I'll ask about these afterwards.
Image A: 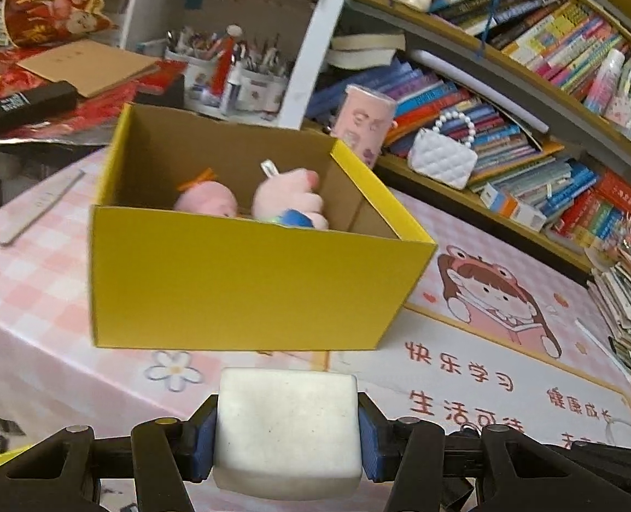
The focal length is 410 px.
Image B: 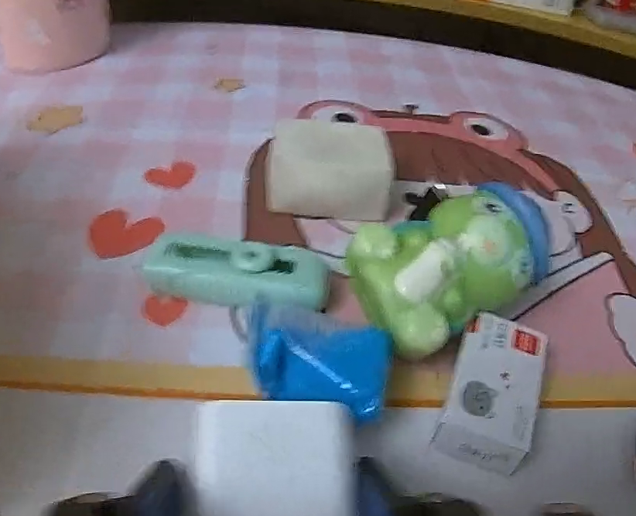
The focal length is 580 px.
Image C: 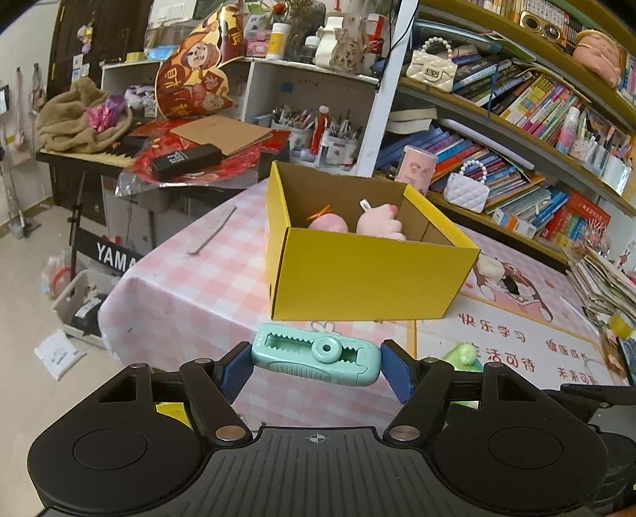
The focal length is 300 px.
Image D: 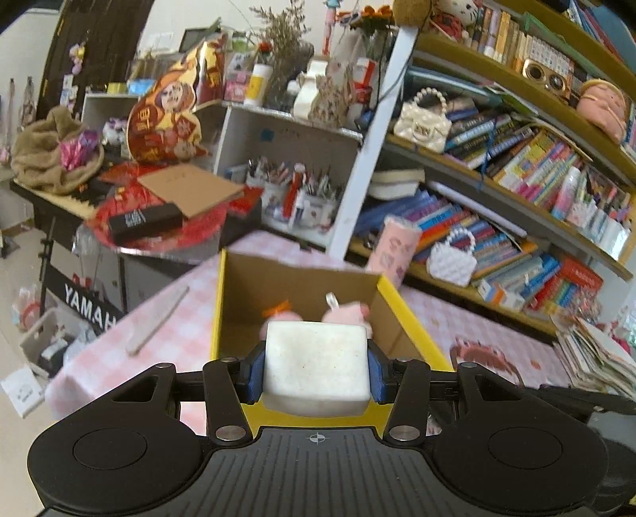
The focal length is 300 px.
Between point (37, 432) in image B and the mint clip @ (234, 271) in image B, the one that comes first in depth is point (37, 432) in image B.
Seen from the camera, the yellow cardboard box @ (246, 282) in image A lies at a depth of 26 centimetres.
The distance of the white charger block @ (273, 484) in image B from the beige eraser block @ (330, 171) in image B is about 15 centimetres.
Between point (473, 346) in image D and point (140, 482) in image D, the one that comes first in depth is point (140, 482) in image D.
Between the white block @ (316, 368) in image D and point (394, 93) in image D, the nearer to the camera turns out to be the white block @ (316, 368) in image D.
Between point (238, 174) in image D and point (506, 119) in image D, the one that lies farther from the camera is point (238, 174) in image D.
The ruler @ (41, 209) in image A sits 36 centimetres from the camera.
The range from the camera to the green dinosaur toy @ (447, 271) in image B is 18 centimetres.
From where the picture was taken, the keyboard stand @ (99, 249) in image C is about 94 centimetres away.
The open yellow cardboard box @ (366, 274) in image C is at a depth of 31 centimetres.
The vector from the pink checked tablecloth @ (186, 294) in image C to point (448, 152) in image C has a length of 77 centimetres.
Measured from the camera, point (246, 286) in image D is 39 centimetres away.
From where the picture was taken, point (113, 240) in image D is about 47 centimetres away.
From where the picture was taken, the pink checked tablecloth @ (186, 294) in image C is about 33 centimetres away.
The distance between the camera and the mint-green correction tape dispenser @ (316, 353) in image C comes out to 13 centimetres.
